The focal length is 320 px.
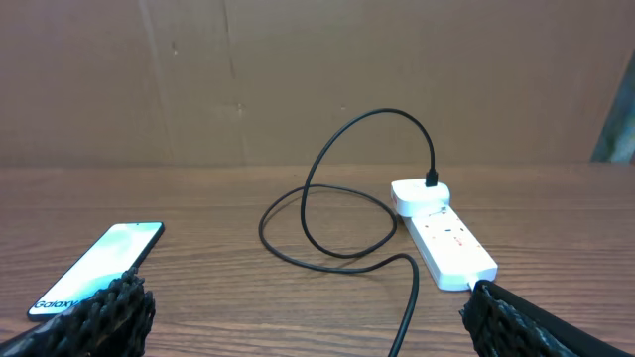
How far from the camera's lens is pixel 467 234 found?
367mm

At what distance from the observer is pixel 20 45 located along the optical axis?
58.0 cm

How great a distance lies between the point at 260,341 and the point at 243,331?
2.1 cm

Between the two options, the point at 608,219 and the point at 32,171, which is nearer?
the point at 608,219

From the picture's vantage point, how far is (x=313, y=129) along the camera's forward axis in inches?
24.02

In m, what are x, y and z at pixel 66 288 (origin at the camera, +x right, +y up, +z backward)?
(-0.268, -0.120, -0.345)

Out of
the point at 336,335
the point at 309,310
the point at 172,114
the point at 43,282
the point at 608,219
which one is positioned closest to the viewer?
the point at 336,335

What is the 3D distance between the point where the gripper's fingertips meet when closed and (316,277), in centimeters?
27.2

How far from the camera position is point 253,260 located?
1.266 ft

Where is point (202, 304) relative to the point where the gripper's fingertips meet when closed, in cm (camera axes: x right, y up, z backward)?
(-11.4, -9.6, -23.2)

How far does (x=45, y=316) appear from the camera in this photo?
316mm

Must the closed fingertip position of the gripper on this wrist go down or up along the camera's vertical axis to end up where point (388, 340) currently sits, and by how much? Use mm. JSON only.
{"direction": "down", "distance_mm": 109}

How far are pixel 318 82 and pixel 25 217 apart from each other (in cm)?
52.5

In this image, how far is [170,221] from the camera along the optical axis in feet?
1.557

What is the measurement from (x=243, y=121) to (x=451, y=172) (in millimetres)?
396

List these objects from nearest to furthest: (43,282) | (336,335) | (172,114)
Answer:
(336,335), (43,282), (172,114)

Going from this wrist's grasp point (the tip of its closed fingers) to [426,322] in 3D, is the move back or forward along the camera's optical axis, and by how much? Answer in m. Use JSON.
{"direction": "forward", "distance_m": 0.200}

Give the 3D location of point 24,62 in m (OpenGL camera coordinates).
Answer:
(-0.541, 0.212, -0.595)

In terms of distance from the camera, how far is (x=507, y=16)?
505 mm

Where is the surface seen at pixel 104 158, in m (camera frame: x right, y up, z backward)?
(-0.441, 0.039, -0.672)

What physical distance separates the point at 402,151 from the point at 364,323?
389 millimetres

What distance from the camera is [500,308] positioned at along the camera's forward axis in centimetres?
8.0

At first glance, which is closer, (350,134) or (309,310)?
(309,310)

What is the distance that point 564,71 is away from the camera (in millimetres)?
534

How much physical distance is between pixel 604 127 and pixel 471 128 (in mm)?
230

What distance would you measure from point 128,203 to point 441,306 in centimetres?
48.9

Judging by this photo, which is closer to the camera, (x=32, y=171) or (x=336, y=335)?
(x=336, y=335)
